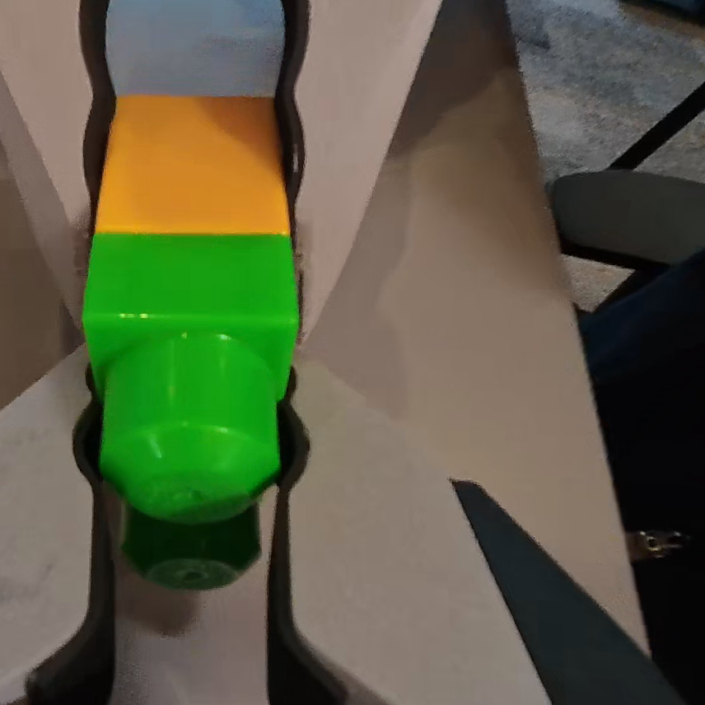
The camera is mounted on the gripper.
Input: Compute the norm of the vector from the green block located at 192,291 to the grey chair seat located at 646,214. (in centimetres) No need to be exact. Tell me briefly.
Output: Roughly 56 cm.
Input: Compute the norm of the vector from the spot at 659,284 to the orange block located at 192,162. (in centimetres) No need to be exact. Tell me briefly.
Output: Roughly 34 cm.
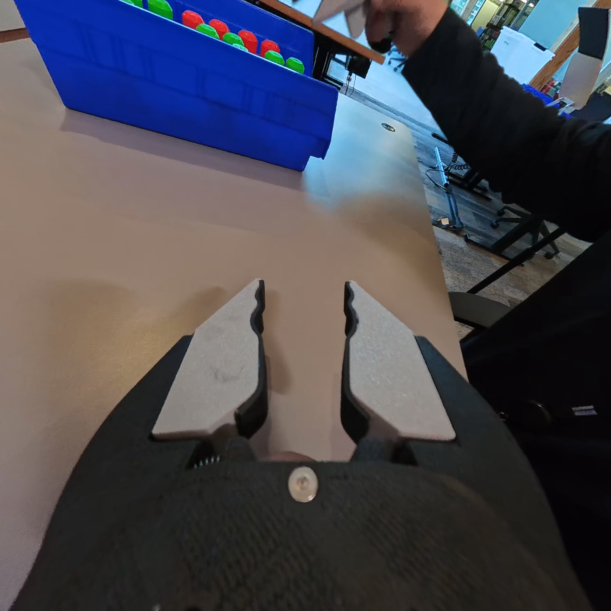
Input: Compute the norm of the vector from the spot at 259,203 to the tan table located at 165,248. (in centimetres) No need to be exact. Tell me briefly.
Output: Roughly 12 cm.
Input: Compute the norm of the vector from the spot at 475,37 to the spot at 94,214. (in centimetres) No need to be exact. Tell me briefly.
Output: Roughly 50 cm.
